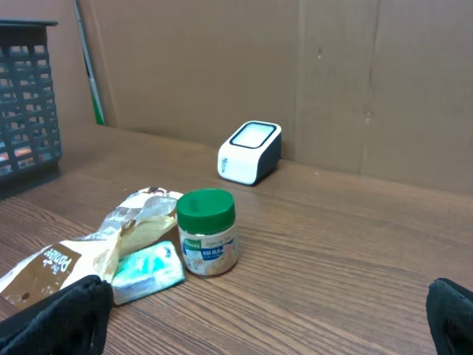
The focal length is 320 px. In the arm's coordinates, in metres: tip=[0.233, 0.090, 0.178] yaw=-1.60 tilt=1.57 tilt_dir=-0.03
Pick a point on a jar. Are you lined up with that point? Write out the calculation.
Jar: pixel (206, 213)
Where the gripper would land if it went straight down: below the picture
Gap right in the picture: about -0.074 m
Gap up in the picture: about 0.225 m
Picture right, in the arm's axes = (cos(yaw), sin(yaw)) = (cos(-1.60), sin(-1.60)) = (-0.029, -1.000)
Picture up, in the arm's axes = (-sin(yaw), cos(yaw)) = (1.000, -0.029)
Move = gap right * picture right + gap up * picture up = -0.074 * (-0.029, -1.000) + 0.225 * (1.000, -0.029) = (0.227, 0.067) m
Goal = tip + move = (0.233, 0.090) + (0.227, 0.067) = (0.460, 0.157) m
Distance to move = sqrt(0.227^2 + 0.067^2) = 0.237 m
Lined up (within 0.02 m)? 0.237 >= 0.02, so no
